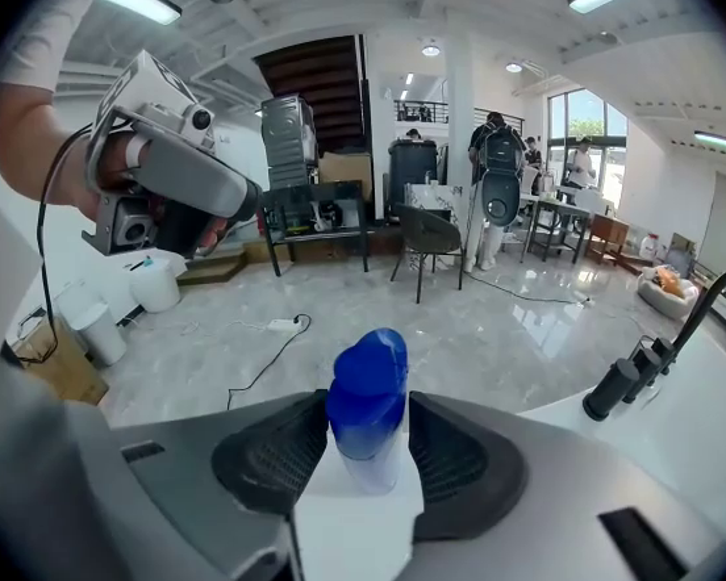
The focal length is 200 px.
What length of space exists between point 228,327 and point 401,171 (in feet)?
8.04

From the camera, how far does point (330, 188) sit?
166.5 centimetres

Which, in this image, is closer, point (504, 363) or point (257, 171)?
point (504, 363)

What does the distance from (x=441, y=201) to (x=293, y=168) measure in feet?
5.86

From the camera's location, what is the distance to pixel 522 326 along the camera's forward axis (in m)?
1.14

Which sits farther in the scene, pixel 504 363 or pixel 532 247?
pixel 532 247

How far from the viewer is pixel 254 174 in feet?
12.82

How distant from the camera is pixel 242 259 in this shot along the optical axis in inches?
96.19

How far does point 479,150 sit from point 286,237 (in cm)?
207.3

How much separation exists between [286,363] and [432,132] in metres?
8.03

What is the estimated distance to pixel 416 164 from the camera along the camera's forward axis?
2.13 metres

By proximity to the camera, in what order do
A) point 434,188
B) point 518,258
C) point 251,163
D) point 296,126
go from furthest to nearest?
point 251,163 > point 518,258 > point 296,126 > point 434,188

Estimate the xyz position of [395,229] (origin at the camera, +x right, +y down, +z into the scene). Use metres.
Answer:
(0.389, -0.747, 2.346)

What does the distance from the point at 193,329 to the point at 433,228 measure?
2.02m

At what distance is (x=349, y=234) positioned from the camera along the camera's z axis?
1.96m

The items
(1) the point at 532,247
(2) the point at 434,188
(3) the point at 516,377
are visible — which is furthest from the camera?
(1) the point at 532,247

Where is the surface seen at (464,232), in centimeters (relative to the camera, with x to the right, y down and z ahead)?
(104.5, -60.9, 186.9)

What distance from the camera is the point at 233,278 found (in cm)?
220.0

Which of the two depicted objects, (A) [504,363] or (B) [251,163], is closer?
(A) [504,363]

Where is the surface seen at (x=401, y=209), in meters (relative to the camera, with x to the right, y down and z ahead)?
(0.271, -0.572, 1.332)

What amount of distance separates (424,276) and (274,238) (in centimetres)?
165.6

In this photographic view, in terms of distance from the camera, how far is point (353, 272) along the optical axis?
80.74 inches

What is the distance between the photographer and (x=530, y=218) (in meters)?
1.90
